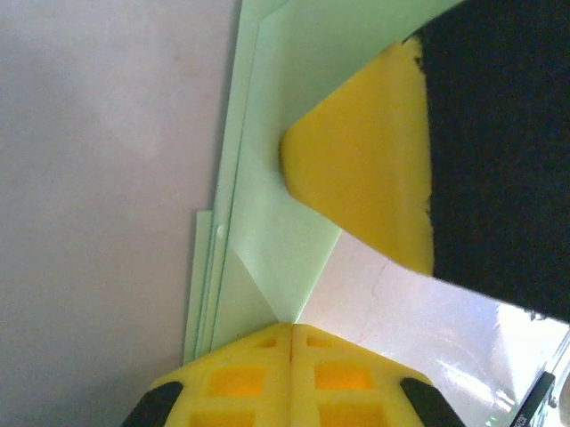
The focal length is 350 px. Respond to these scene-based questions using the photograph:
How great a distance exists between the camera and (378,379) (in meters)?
0.063

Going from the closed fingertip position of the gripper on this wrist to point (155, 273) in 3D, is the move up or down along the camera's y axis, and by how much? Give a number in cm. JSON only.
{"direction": "up", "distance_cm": 2.3}

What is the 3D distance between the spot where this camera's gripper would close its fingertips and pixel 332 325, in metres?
0.019

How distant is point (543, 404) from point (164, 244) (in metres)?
0.470

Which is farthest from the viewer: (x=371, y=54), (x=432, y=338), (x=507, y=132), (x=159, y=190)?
(x=432, y=338)

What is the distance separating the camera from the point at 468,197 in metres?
0.046

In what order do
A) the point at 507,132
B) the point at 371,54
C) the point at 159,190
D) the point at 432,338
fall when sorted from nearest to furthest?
the point at 507,132 < the point at 159,190 < the point at 371,54 < the point at 432,338

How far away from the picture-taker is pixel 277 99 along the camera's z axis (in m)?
0.077

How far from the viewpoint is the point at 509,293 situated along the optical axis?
45 millimetres

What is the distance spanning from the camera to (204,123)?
0.067m

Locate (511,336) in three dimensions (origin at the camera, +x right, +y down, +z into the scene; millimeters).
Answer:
(165, 90, 252)

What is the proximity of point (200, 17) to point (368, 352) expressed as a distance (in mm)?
73

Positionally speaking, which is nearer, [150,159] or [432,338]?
[150,159]

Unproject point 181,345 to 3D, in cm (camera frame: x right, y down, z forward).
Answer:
(-2.2, 2.9, 7.5)

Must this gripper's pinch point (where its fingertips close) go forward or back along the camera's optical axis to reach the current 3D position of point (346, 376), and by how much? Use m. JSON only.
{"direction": "back", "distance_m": 0.022}

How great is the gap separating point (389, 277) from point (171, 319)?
7.9 cm

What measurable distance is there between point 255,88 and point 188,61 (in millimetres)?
15

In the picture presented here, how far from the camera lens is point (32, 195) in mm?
52

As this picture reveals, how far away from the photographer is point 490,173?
0.044 m

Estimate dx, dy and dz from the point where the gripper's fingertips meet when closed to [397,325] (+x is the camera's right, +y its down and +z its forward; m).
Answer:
(0.042, 0.009, 0.042)

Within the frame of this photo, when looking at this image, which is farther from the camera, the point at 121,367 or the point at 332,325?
the point at 332,325

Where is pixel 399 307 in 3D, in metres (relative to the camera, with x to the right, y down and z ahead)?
(0.043, 0.036, 0.133)

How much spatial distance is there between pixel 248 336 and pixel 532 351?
33.5 cm

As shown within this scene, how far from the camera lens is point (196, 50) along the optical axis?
63 millimetres

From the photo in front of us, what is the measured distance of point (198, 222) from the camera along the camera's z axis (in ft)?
0.233

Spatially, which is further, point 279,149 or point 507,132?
point 279,149
